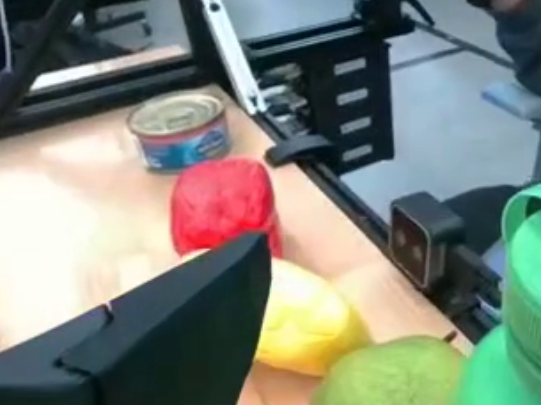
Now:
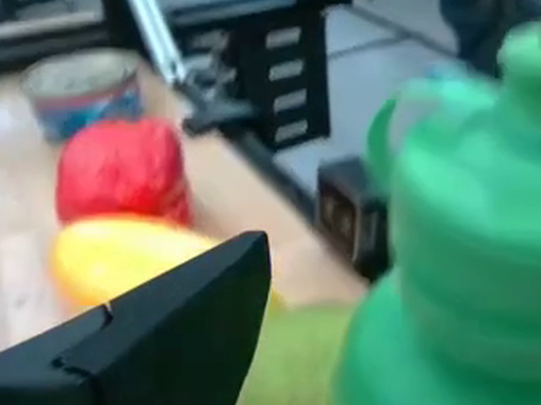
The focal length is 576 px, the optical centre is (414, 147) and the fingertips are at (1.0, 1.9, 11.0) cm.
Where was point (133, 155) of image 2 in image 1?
[233, 193]
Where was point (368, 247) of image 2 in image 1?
[437, 275]
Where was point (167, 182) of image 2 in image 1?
[262, 216]
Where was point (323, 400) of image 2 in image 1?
out of view
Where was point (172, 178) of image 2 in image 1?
[266, 212]
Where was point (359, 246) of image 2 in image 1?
[429, 274]
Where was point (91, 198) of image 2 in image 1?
[201, 231]
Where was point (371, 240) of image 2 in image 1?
[440, 268]
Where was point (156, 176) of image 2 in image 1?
[253, 211]
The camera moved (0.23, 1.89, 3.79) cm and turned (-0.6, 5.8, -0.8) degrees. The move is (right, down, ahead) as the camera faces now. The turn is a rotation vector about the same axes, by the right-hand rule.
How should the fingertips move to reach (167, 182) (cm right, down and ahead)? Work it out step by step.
Same point in image 1: (262, 216)
Lens distortion: small
With the camera's turn undone = (262, 216) rotated by (0.6, -5.8, 0.8) degrees = (197, 209)
Parallax in x = 197 − 167 = 30 px
Pixels from centre = 197 − 414 = -217 px
Depth = (focal length × move right − pixels from centre × move ahead) ÷ parallax = (576 × 0.23 − (-217) × 3.79) ÷ 30 = (132.48 − (-822.43)) ÷ 30 = 954.91 ÷ 30 = 31.8 cm
Right of the camera = (x − centre x) × depth ÷ focal length = (167 − 414) × 31.8 ÷ 576 = -13.6 cm
Down from the camera = (y − centre y) × depth ÷ focal length = (182 − 147) × 31.8 ÷ 576 = 1.9 cm
From the fingertips = (right, down, depth) − fingertips = (-13.6, 1.9, 31.8) − (1.0, 1.9, 11.0) = (-14.6, 0.0, 20.8) cm
Is that point where the fingertips would close? no
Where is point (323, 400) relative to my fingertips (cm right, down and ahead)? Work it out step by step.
Same point in image 1: out of view, so can't triangulate
Depth ≈ 17.6 cm
Right of the camera = (x − centre x) × depth ÷ focal length = (323 − 414) × 17.6 ÷ 576 = -2.8 cm
Down from the camera = (y − centre y) × depth ÷ focal length = (400 − 147) × 17.6 ÷ 576 = 7.7 cm
From the fingertips = (right, down, depth) − fingertips = (-2.8, 7.7, 17.6) − (1.0, 1.9, 11.0) = (-3.8, 5.8, 6.6) cm
Is that point where the fingertips would close? no
